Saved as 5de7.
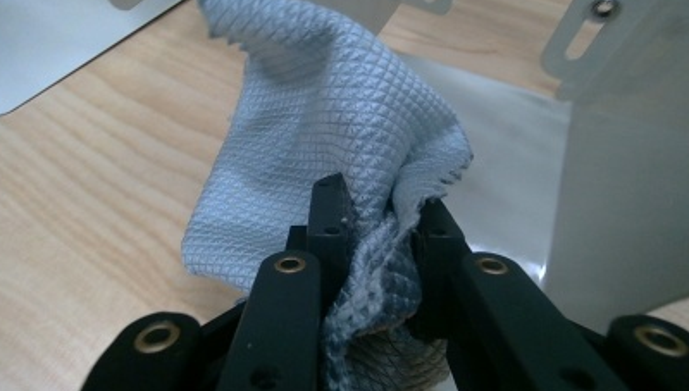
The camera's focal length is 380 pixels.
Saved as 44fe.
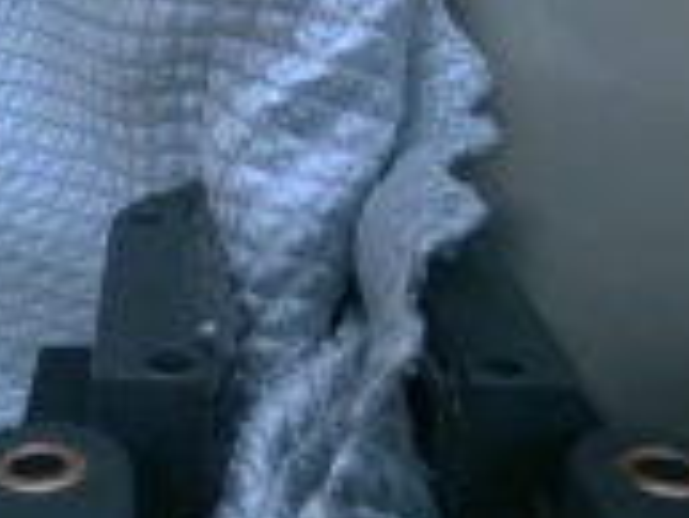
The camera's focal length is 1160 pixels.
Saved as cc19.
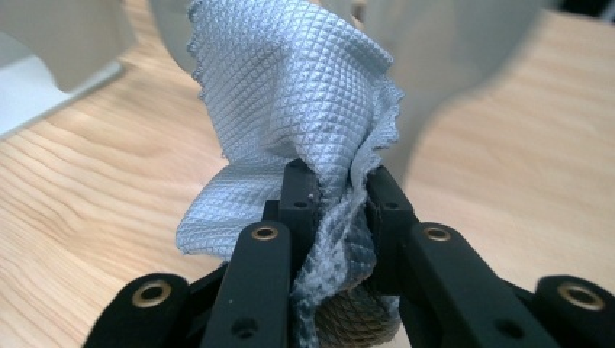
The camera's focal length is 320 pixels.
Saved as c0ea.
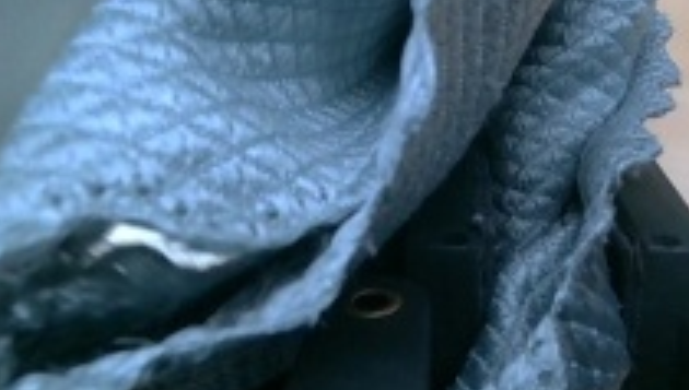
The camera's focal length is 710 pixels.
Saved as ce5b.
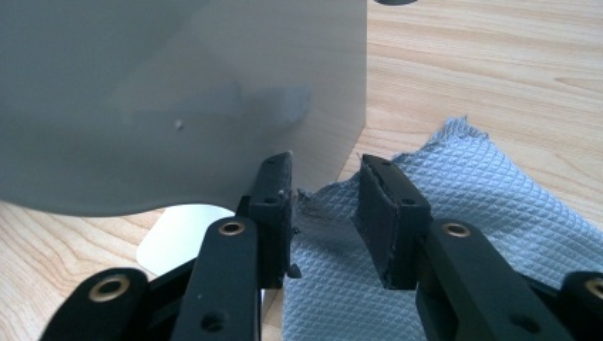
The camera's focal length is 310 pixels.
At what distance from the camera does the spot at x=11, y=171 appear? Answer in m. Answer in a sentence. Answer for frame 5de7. The camera sees the spot at x=11, y=171 at a depth of 0.153 meters.
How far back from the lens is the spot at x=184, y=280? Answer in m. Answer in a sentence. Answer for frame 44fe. The distance between the camera and the spot at x=184, y=280 comes out to 0.090 meters.
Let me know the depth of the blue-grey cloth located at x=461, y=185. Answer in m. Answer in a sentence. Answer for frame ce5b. By my estimate, the blue-grey cloth located at x=461, y=185 is 0.107 meters from the camera.
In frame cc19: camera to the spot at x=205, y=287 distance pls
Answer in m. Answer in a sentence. From the lens, the spot at x=205, y=287 is about 0.068 meters away.
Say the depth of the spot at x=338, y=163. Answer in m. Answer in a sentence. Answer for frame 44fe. Measured from the camera, the spot at x=338, y=163 is 0.097 meters away.
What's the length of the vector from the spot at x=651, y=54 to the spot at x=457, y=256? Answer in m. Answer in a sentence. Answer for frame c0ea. A straight line from the spot at x=651, y=54 to the spot at x=457, y=256 would be 0.043 meters long.
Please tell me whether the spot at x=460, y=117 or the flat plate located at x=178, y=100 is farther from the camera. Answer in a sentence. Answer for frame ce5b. Of the spot at x=460, y=117 and the flat plate located at x=178, y=100, the one farther from the camera is the spot at x=460, y=117.
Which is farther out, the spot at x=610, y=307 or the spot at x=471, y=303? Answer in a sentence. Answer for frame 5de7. Of the spot at x=610, y=307 and the spot at x=471, y=303, the one farther from the camera is the spot at x=610, y=307.
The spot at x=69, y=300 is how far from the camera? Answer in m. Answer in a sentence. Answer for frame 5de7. From the lens, the spot at x=69, y=300 is about 0.128 meters away.
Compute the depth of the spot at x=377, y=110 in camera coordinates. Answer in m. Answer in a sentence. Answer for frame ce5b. Seen from the camera, the spot at x=377, y=110 lies at a depth of 0.204 meters.
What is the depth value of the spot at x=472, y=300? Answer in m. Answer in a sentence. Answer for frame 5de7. By my estimate, the spot at x=472, y=300 is 0.067 meters from the camera.
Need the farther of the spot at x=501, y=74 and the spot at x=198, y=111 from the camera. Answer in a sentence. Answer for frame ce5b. Ranking the spot at x=501, y=74 and the spot at x=198, y=111 by depth, the farther comes out as the spot at x=501, y=74.
